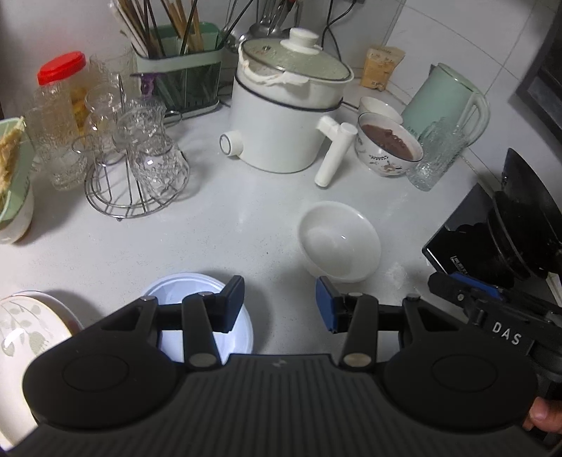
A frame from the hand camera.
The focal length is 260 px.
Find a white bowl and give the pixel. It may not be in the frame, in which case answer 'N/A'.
(339, 242)

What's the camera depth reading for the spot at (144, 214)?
0.324 m

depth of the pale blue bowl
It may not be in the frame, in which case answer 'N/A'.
0.252 m

